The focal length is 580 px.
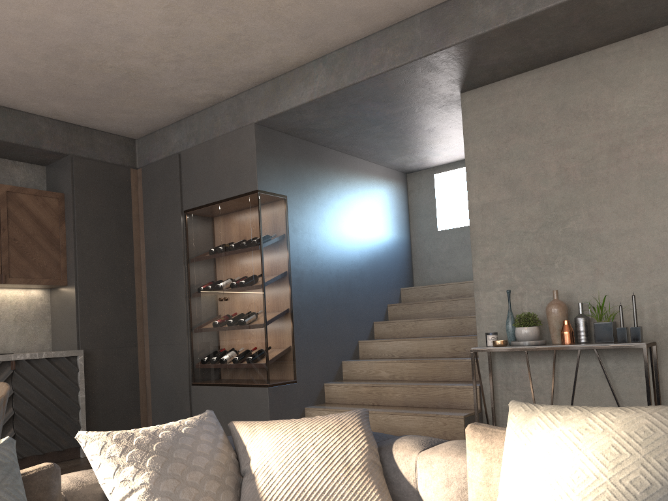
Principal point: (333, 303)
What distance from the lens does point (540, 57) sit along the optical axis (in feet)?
12.7

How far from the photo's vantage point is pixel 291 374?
492 cm

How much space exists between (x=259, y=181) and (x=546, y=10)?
2.45m

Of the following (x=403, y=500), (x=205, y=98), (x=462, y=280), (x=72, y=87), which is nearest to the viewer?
(x=403, y=500)

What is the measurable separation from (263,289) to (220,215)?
123 cm

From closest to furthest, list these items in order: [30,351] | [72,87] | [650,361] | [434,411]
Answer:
1. [650,361]
2. [434,411]
3. [72,87]
4. [30,351]

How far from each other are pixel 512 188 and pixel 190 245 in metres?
2.89

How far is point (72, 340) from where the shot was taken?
5281mm

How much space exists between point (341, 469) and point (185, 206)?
406 cm

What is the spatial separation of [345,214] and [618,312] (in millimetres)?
2773

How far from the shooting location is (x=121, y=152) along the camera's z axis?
18.8 feet

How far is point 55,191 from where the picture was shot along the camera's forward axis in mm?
5492

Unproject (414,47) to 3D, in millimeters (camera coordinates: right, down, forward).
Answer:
(535, -1696, 3826)

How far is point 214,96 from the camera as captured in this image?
494 cm

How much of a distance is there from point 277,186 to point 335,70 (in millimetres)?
1122

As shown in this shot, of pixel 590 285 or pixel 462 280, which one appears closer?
pixel 590 285

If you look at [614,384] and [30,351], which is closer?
[614,384]

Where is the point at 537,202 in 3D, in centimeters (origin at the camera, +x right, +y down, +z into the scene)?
(143, -71, 405)

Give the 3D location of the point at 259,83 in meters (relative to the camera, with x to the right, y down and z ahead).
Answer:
(-0.61, -1.81, 4.73)

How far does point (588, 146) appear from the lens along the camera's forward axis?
12.6 ft

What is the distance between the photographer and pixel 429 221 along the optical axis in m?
6.48

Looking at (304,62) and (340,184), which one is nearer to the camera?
(304,62)

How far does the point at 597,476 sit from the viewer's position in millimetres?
1308
